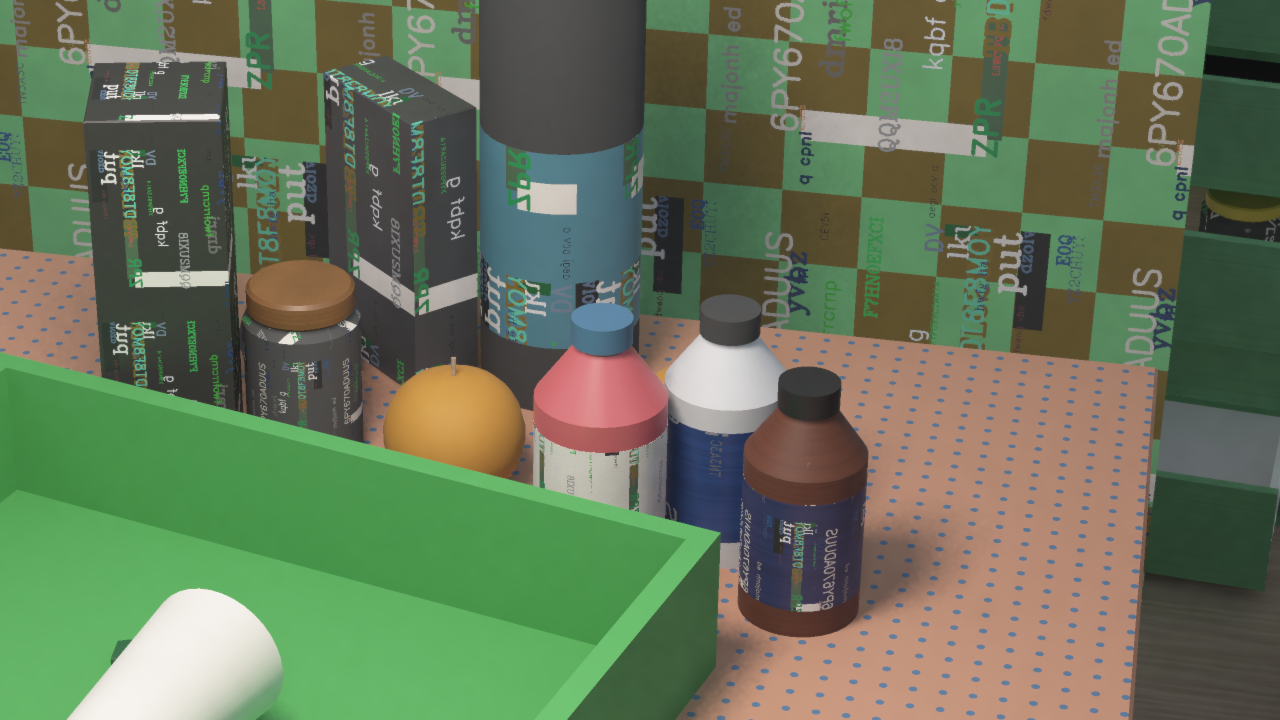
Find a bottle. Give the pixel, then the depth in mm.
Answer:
[717, 417], 1490 mm

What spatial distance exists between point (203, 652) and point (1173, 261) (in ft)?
2.624

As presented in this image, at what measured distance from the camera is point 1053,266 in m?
1.930

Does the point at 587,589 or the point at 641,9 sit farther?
the point at 641,9

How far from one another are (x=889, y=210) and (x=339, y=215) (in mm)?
405

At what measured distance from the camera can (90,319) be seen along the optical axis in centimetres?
175.2

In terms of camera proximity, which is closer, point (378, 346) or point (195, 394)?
point (195, 394)

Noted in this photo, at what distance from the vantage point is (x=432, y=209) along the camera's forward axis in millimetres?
1633

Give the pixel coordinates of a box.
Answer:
(404,213)

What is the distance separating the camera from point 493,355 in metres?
1.671

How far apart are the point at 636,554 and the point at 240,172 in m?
0.669

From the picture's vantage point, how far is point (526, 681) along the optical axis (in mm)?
1434

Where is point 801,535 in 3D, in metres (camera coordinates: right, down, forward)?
(0.077, 0.083, 1.449)

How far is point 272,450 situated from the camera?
1494mm

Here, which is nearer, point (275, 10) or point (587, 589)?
point (587, 589)

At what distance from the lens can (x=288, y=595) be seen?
149.5 centimetres

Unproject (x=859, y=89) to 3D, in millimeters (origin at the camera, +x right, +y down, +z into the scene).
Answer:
(137, -168, 1898)

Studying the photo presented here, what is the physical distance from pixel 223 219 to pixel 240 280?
0.979 ft

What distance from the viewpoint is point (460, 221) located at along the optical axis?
1.648 m
